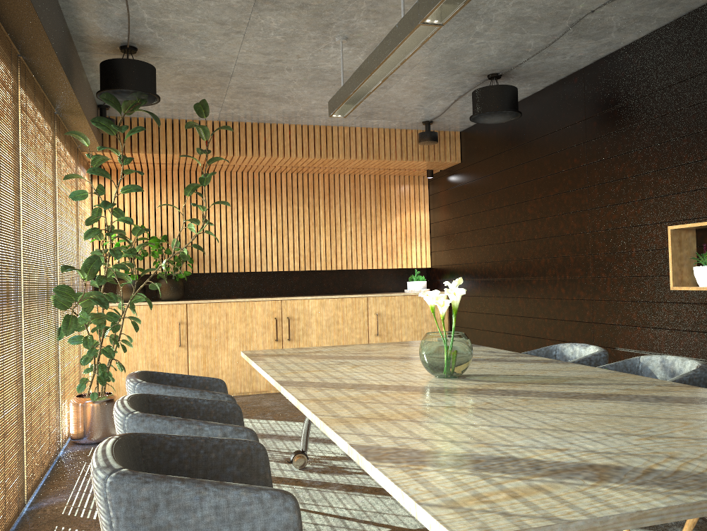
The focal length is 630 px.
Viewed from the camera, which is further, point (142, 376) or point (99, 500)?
point (142, 376)

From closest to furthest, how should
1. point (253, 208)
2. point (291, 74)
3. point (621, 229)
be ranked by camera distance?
1. point (621, 229)
2. point (291, 74)
3. point (253, 208)

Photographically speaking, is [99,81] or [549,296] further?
[549,296]

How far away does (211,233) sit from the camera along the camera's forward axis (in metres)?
6.12

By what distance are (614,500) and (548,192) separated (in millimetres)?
5592

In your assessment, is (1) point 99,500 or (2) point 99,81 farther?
(2) point 99,81

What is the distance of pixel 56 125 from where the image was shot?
5702 millimetres

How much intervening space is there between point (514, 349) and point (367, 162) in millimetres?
3111

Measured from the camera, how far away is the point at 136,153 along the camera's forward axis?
746 cm

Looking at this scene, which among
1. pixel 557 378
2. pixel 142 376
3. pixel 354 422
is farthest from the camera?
pixel 142 376

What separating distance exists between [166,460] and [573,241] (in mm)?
5022

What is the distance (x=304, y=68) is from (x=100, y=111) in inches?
101

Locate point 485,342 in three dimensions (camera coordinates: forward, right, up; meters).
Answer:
(8.12, 1.71, -1.00)

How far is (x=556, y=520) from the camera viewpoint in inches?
54.6

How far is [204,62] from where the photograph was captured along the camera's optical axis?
18.7ft

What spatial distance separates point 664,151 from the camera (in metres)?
5.17

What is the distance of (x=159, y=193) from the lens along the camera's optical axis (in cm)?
860

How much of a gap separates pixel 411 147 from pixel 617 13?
381 cm

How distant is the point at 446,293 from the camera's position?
11.3ft

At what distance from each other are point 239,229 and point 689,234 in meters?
5.84

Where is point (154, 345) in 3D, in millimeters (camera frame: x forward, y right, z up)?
(7942, -2534, -1018)

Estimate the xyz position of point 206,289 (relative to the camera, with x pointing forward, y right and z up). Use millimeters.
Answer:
(8929, -2102, -348)

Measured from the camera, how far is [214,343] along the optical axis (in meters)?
8.15
